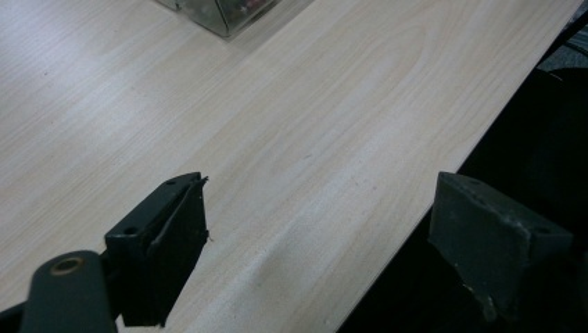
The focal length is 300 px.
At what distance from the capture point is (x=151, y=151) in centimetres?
16.8

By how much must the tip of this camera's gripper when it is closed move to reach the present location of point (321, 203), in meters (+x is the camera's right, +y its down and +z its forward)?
(0.002, 0.009, 0.022)

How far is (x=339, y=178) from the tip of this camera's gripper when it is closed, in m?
0.029

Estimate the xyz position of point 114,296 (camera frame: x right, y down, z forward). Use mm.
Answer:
(-38, 28, 64)

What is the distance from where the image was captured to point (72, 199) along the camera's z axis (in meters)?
0.162

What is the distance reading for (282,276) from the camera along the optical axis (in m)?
0.123

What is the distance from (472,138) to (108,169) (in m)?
0.188

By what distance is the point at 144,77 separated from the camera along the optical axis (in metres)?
0.201

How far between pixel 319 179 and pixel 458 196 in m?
0.068

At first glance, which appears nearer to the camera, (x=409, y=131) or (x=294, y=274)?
(x=294, y=274)

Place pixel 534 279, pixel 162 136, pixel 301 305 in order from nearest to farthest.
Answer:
pixel 534 279 < pixel 301 305 < pixel 162 136

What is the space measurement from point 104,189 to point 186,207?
0.350ft

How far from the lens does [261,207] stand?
14.0cm

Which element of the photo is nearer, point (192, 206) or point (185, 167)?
point (192, 206)

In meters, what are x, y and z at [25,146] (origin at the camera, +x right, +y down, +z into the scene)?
(-0.170, -0.013, 0.189)

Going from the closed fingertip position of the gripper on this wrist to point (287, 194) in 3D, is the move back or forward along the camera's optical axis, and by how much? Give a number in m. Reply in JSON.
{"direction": "forward", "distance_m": 0.027}

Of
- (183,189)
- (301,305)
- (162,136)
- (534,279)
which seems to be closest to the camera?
(534,279)

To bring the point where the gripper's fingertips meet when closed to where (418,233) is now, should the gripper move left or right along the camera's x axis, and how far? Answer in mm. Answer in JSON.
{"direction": "right", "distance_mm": 43}

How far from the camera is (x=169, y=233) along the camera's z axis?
0.073m

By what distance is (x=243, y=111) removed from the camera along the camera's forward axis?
17.1cm

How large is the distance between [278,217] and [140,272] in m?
0.076

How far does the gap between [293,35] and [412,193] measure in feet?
0.418

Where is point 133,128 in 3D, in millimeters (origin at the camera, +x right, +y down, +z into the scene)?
(-96, -23, 179)

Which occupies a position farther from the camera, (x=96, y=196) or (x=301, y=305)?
(x=96, y=196)

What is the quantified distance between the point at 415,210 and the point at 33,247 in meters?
0.186

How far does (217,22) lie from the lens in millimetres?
200

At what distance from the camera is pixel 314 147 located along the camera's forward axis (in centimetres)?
15.0
